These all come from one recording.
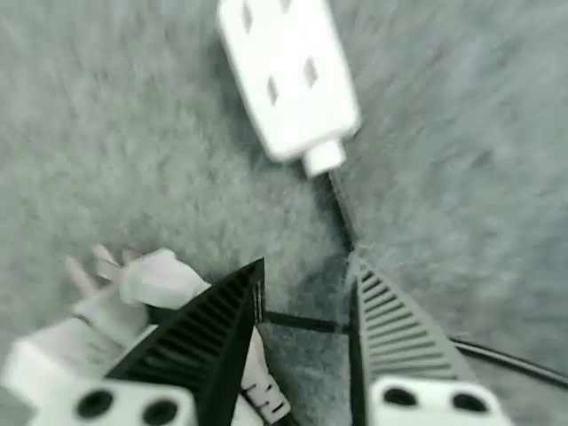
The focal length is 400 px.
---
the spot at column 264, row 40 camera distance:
115 mm
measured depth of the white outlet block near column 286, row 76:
115 mm
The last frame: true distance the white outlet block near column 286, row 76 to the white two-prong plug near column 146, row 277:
76 mm
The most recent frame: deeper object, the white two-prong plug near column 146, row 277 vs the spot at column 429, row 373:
The white two-prong plug near column 146, row 277
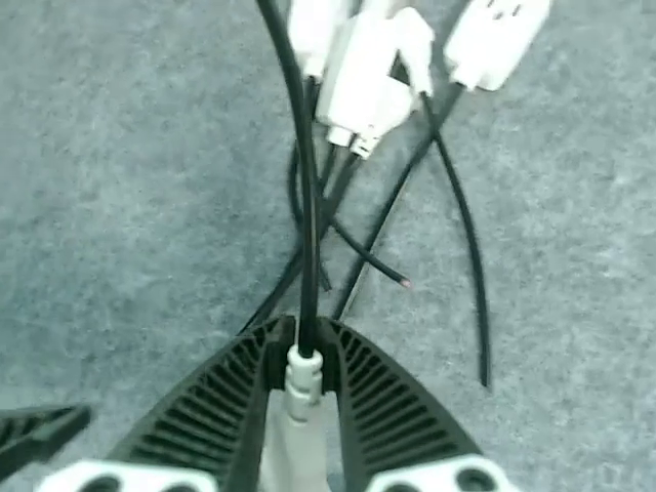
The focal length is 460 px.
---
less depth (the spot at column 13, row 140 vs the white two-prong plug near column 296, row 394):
The white two-prong plug near column 296, row 394
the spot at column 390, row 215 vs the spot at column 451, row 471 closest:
The spot at column 451, row 471
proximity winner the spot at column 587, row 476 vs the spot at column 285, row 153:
The spot at column 587, row 476
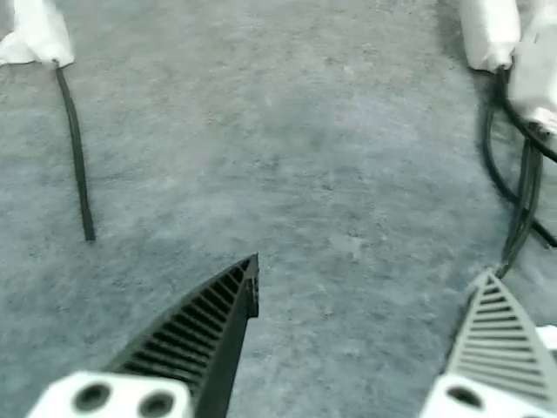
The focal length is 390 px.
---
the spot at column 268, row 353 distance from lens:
192 mm
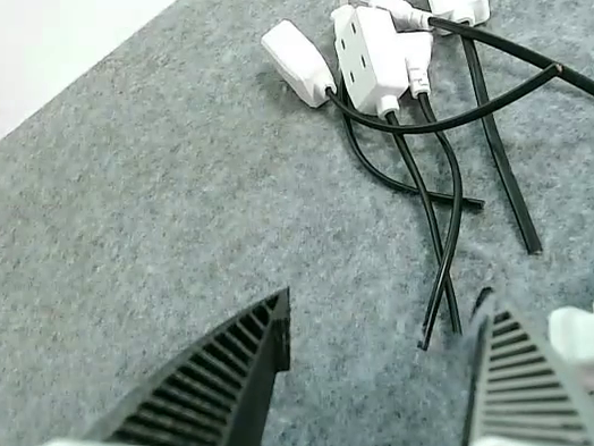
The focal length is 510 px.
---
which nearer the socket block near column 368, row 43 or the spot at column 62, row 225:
The socket block near column 368, row 43
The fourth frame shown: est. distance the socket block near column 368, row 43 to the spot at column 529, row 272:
124 mm
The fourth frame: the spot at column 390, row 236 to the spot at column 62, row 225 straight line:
209 mm
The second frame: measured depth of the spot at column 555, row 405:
181 mm
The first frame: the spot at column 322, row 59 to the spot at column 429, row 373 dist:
83 mm
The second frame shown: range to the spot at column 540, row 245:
194 mm
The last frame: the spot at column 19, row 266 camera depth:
318 mm
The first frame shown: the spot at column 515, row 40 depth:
110 mm
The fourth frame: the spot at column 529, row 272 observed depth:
186 mm
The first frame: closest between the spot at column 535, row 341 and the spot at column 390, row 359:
The spot at column 390, row 359
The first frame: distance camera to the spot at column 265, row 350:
141 mm
